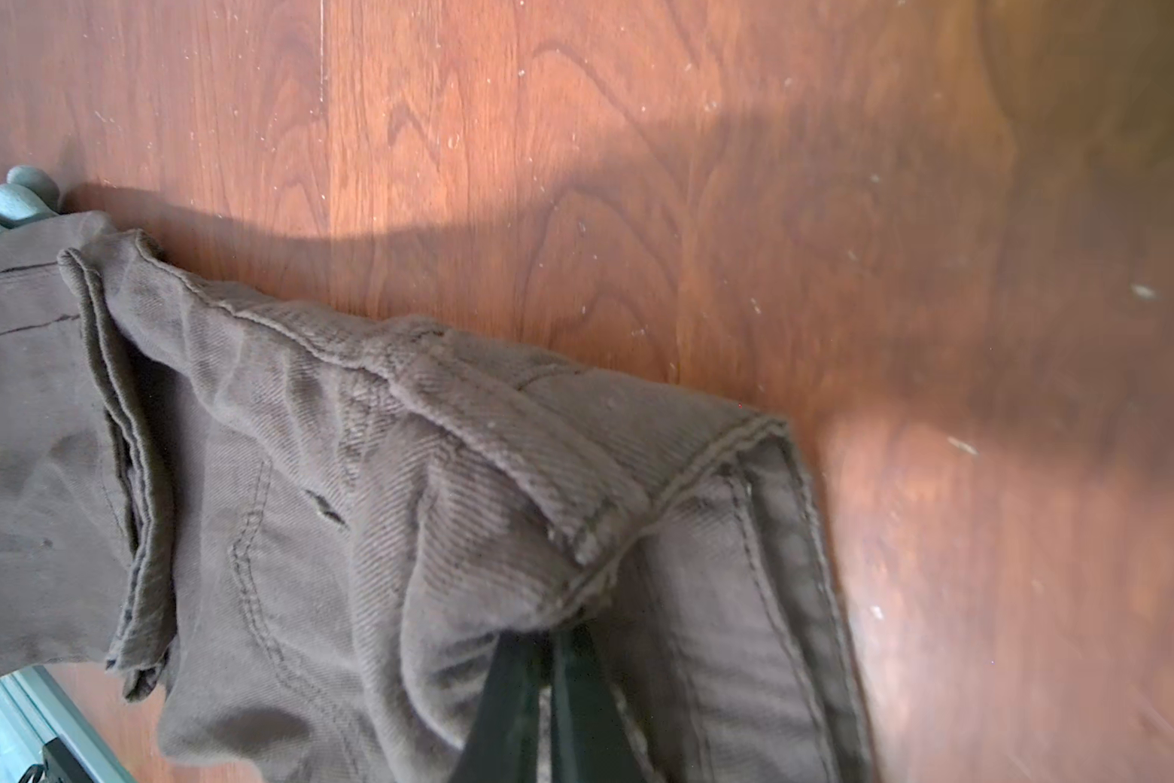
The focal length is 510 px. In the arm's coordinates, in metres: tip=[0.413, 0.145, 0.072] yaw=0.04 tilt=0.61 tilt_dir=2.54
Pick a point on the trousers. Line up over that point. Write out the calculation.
Trousers: pixel (205, 485)
Going straight down, the gripper lands at: (659, 505)
Gap right in the picture: about -0.231 m
Gap up in the picture: about -0.038 m, after correcting for the viewing angle (in raw pixels, the point is above the landing spot)
Picture right, in the arm's axes = (cos(yaw), sin(yaw)) = (cos(0.04), sin(0.04)) = (0.999, 0.040)
Picture up, in the arm's axes = (-sin(yaw), cos(yaw)) = (-0.040, 0.999)
Move = gap right * picture right + gap up * picture up = -0.231 * (0.999, 0.040) + (-0.038) * (-0.040, 0.999) = (-0.229, -0.047) m
Target = tip + move = (0.413, 0.145) + (-0.229, -0.047) = (0.184, 0.098) m
Length of the move = sqrt((-0.229)^2 + (-0.047)^2) = 0.234 m
Lined up before moving (within 0.02 m)? 0.234 >= 0.02, so no
